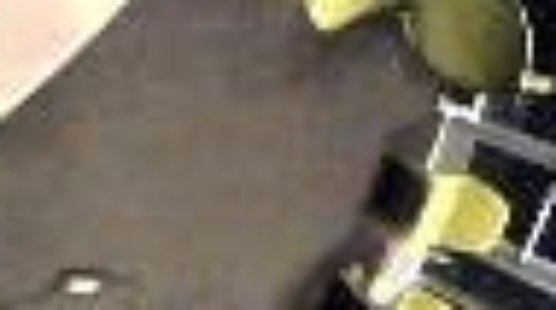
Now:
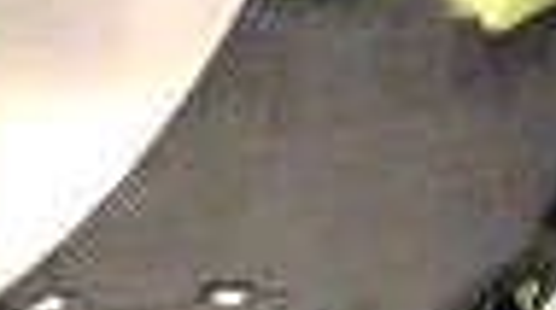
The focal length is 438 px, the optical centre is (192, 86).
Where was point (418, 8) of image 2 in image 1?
[252, 15]
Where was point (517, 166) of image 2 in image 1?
[338, 158]
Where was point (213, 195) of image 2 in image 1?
[65, 179]
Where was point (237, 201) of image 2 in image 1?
[88, 186]
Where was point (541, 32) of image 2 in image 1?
[361, 36]
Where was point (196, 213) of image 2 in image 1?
[48, 198]
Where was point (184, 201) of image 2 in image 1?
[36, 186]
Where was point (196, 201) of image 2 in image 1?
[48, 186]
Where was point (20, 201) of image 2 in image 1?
[27, 33]
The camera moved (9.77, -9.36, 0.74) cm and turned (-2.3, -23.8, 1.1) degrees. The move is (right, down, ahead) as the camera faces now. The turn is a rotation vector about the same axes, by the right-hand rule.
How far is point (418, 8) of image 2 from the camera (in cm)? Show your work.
Match in image 1: (252, 15)
Lens distortion: too large to triangulate
Estimated depth ≈ 120.8 cm
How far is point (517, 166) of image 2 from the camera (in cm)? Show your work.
Match in image 1: (338, 158)
Lens distortion: too large to triangulate
Estimated depth ≈ 166.7 cm
